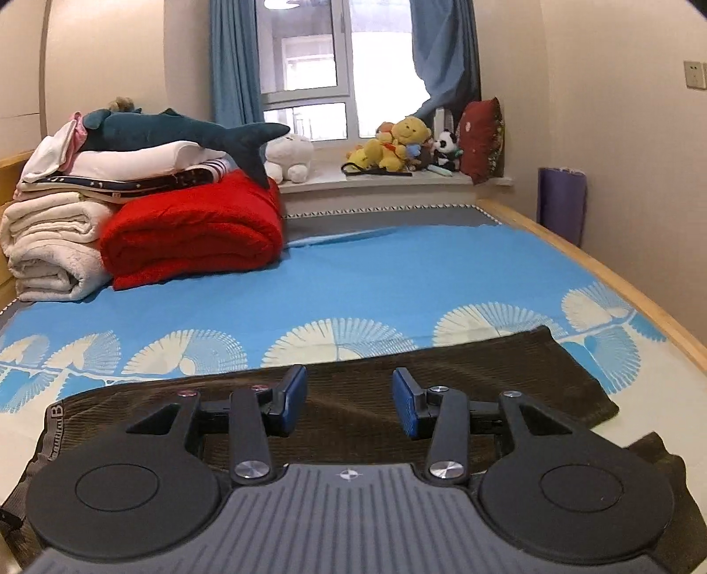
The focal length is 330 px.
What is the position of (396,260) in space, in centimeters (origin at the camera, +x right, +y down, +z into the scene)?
(12.3, -10.3, 90.1)

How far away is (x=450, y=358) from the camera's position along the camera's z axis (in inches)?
20.60

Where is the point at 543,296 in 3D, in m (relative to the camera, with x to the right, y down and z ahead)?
(0.440, -0.003, 0.669)

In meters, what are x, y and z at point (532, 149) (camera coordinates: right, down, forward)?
(0.817, -0.672, 1.224)

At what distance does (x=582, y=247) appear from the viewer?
1125mm

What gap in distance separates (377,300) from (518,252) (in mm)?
473

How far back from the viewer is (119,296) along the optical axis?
834 millimetres

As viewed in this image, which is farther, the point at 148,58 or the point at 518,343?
the point at 148,58

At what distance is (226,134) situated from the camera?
906mm

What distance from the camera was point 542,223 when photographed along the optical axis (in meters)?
1.139

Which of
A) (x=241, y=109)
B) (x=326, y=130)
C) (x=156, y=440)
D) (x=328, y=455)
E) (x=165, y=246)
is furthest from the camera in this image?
(x=326, y=130)

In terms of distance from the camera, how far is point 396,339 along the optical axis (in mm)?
597

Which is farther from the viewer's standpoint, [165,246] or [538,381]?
[165,246]

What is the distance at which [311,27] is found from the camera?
1665mm

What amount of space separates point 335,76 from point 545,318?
6.570 feet

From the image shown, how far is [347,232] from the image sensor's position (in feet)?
3.628

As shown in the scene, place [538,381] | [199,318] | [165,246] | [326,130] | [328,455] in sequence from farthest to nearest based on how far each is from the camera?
[326,130] → [165,246] → [199,318] → [538,381] → [328,455]

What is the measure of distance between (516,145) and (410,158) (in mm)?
501

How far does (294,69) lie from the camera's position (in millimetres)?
1789

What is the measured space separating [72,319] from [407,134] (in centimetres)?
150.5

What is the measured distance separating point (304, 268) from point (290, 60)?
5.707ft

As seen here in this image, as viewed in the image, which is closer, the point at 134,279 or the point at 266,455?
the point at 266,455

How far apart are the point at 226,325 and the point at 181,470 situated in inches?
26.27
